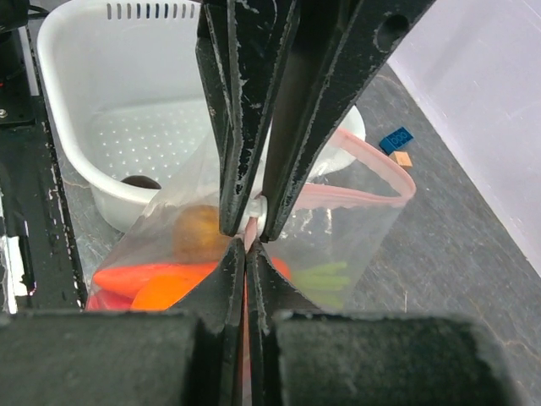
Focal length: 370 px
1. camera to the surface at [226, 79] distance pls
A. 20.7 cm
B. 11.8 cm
B
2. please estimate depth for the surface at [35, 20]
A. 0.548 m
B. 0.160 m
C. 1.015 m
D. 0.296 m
A
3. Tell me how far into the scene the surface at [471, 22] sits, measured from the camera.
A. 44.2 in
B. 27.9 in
B
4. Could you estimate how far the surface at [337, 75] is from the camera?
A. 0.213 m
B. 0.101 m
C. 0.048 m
B
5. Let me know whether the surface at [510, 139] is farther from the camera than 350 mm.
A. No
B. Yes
B
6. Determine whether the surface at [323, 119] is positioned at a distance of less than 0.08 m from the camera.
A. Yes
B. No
B
